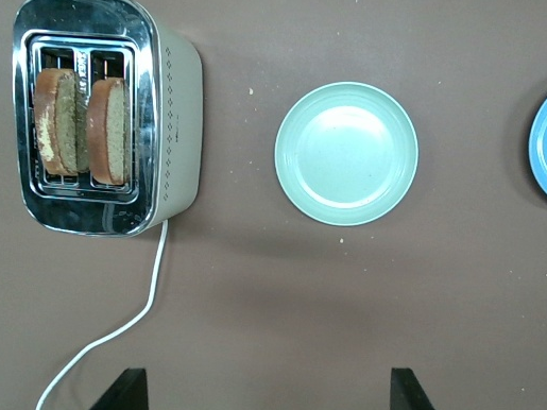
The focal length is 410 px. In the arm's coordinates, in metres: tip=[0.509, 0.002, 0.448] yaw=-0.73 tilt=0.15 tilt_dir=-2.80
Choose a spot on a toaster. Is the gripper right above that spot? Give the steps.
Toaster: at (84, 30)
Going straight down, the gripper lands at: (310, 198)
Offset right in the picture ≈ -0.216 m
Offset up in the picture ≈ 0.198 m
Picture right, in the arm's axes = (cos(yaw), sin(yaw)) = (cos(-0.73), sin(-0.73)) = (0.745, -0.667)
Picture up, in the arm's axes = (-sin(yaw), cos(yaw)) = (0.667, 0.745)
Move = offset right × picture right + offset up × picture up = -0.216 × (0.745, -0.667) + 0.198 × (0.667, 0.745) = (-0.029, 0.292) m
Goal = tip + move = (0.509, 0.002) + (-0.029, 0.292) = (0.480, 0.294) m
Distance to move = √((-0.029)² + 0.292²) = 0.293 m
Lined up (within 0.02 m)? 0.293 ≥ 0.02, so no
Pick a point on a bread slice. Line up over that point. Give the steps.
Bread slice: at (107, 113)
Going straight down, the gripper lands at: (310, 198)
Offset right in the picture ≈ -0.181 m
Offset up in the picture ≈ 0.116 m
Picture right, in the arm's axes = (cos(yaw), sin(yaw)) = (cos(-0.73), sin(-0.73)) = (0.745, -0.667)
Picture up, in the arm's axes = (-sin(yaw), cos(yaw)) = (0.667, 0.745)
Move = offset right × picture right + offset up × picture up = -0.181 × (0.745, -0.667) + 0.116 × (0.667, 0.745) = (-0.057, 0.207) m
Goal = tip + move = (0.509, 0.002) + (-0.057, 0.207) = (0.452, 0.209) m
Distance to move = √((-0.057)² + 0.207²) = 0.215 m
Already lined up (within 0.02 m)? 0.215 ≥ 0.02, so no
